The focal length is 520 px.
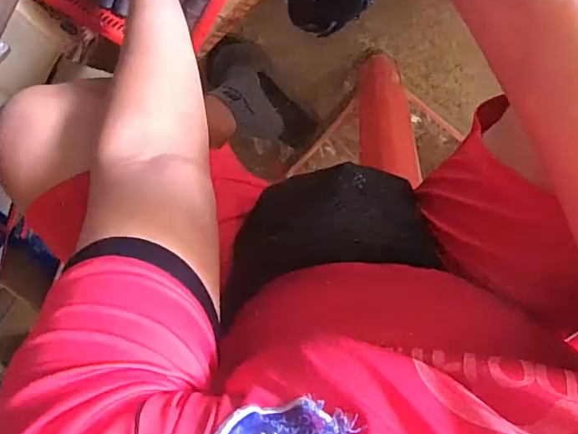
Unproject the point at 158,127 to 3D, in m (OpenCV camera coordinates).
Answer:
(-0.107, -0.071, 0.404)

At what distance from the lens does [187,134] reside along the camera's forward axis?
1.378ft

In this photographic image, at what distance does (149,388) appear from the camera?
0.205 meters

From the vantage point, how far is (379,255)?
1.301ft

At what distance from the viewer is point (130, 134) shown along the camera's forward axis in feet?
1.283

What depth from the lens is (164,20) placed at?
1.607ft

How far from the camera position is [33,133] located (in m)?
0.452

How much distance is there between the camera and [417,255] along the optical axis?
395 mm

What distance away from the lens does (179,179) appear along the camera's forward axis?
364mm

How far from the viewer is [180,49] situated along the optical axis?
481 mm
